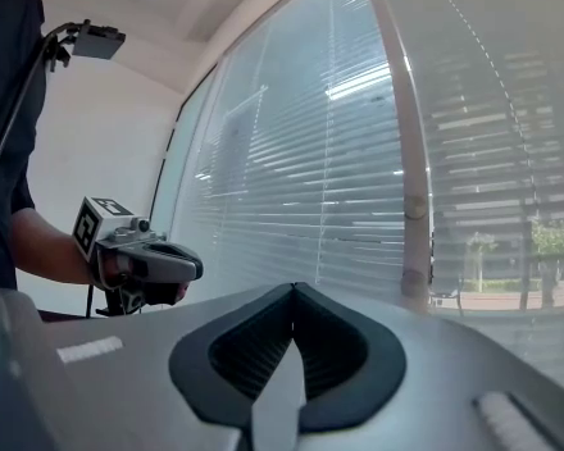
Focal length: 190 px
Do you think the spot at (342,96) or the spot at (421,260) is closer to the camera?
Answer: The spot at (421,260).
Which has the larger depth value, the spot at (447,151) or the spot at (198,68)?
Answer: The spot at (198,68).
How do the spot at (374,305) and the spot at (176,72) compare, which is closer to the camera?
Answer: The spot at (374,305).
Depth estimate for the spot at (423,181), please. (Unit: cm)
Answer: Roughly 22.3 cm.
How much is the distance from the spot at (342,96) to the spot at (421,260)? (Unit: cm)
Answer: Roughly 34.9 cm.
